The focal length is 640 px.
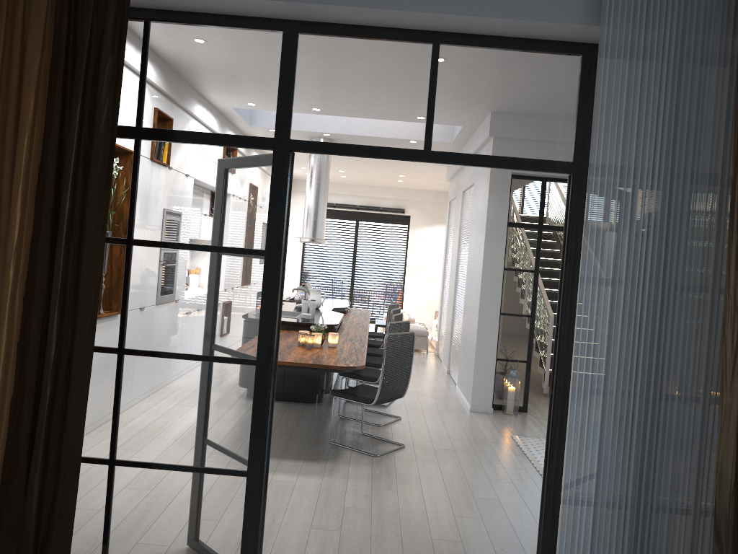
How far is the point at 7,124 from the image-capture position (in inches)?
106

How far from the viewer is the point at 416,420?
6565mm

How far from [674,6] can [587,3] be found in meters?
0.36

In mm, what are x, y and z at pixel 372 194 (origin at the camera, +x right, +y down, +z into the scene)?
(96, -1592, 15465)

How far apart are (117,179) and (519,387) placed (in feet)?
17.5

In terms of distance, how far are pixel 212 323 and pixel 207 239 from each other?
40cm

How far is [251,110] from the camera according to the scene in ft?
9.78

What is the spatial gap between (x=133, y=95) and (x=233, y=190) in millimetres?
642

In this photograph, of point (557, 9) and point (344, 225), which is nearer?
point (557, 9)

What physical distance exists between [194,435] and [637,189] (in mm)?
2269

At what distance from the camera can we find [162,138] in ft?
9.77

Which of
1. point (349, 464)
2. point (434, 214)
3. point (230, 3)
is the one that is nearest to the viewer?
point (230, 3)

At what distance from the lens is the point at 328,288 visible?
1593 cm

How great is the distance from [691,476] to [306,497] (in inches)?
96.8

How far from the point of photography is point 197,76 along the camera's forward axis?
299 centimetres

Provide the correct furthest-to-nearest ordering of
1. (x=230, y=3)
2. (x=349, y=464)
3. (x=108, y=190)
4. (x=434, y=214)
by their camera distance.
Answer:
(x=434, y=214) → (x=349, y=464) → (x=230, y=3) → (x=108, y=190)

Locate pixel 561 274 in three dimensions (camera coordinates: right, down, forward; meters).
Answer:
(0.90, 0.07, 2.98)

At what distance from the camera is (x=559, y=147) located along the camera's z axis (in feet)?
9.74

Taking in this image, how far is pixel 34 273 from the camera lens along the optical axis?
2.68 m

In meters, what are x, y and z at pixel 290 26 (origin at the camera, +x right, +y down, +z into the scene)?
(-0.36, -1.09, 2.97)

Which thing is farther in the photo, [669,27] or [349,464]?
[349,464]

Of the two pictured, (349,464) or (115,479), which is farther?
(349,464)

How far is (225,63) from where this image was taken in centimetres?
298
